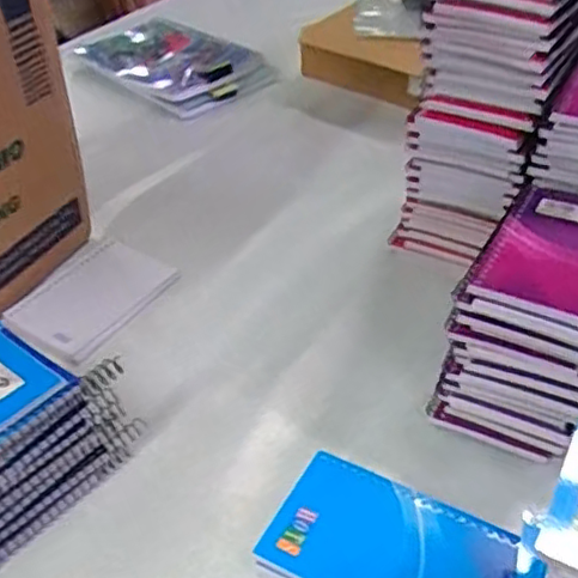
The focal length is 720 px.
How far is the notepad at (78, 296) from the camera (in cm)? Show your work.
Edge pixels: (36, 350), (141, 252)
Real span ~ 12.2 cm
Apparent span = sqrt((141 - 36)**2 + (350 - 252)**2) = 144 px
Depth = focal length * real span / apparent span = 720 * 12.2 / 144 = 61.0 cm
